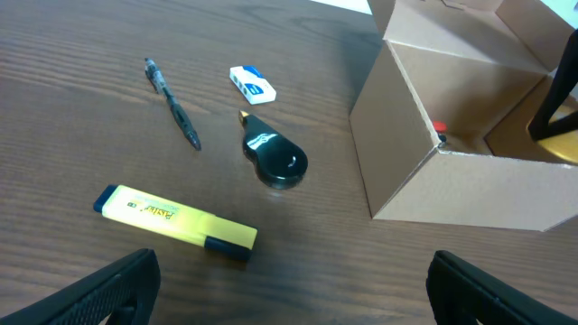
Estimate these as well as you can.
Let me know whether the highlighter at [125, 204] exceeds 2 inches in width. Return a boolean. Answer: false
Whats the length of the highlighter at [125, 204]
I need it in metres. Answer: 0.11 metres
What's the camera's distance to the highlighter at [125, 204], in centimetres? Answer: 21 centimetres
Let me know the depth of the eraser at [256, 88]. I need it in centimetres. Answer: 32 centimetres
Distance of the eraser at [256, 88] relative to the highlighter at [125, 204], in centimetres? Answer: 17 centimetres
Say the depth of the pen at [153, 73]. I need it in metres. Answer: 0.31 metres
